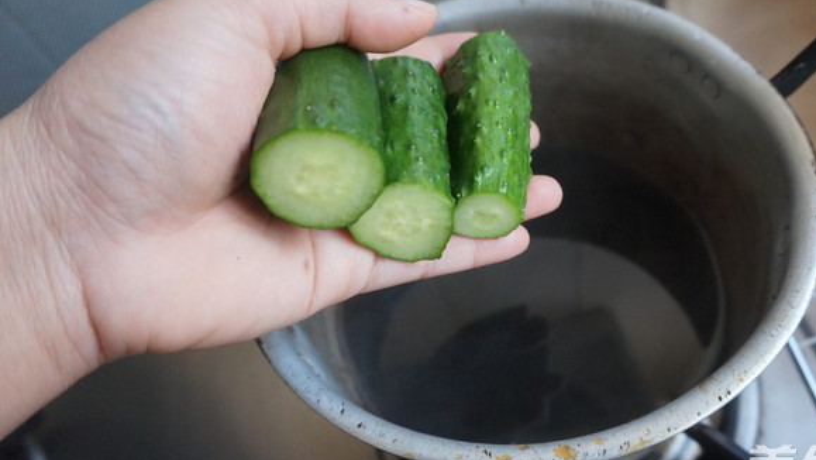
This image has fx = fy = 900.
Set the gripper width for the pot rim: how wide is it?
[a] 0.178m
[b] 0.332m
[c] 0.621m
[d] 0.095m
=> [a] 0.178m
